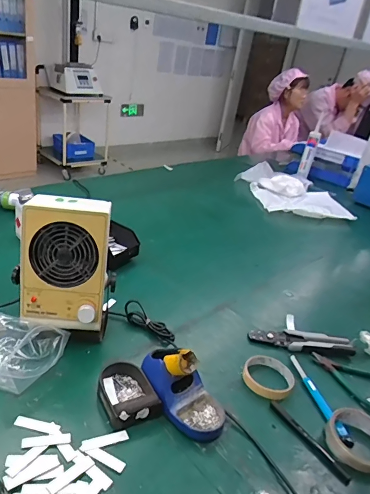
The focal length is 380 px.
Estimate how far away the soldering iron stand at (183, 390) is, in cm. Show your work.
Opposite edges: (161, 348), (210, 441)
Real size: about 16.2 cm
Apparent size = sqrt((210 - 161)^2 + (441 - 348)^2) = 105 px
Depth = focal length * real size / apparent size = 380 * 16.2 / 105 = 58.6 cm
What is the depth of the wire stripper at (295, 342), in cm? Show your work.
Opposite edges: (247, 337), (353, 346)
Real size: about 21.3 cm
Apparent size = sqrt((353 - 247)^2 + (346 - 337)^2) = 106 px
Depth = focal length * real size / apparent size = 380 * 21.3 / 106 = 76.4 cm
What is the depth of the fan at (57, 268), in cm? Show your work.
Opposite edges: (65, 196), (65, 330)
Real size: about 23.5 cm
Apparent size = 330 - 196 = 134 px
Depth = focal length * real size / apparent size = 380 * 23.5 / 134 = 66.6 cm
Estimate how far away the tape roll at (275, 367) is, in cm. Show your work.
Opposite edges: (244, 364), (293, 389)
Real size: about 9.6 cm
Apparent size = sqrt((293 - 244)^2 + (389 - 364)^2) = 55 px
Depth = focal length * real size / apparent size = 380 * 9.6 / 55 = 66.3 cm
